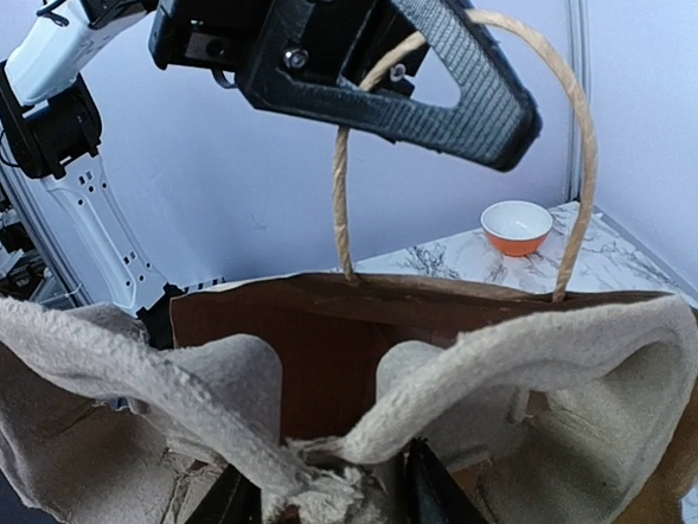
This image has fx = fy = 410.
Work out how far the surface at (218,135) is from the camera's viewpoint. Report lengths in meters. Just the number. 0.581
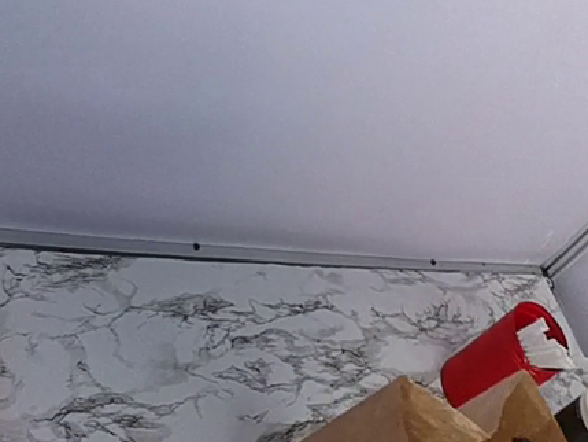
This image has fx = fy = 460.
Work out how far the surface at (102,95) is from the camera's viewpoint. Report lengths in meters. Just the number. 0.431
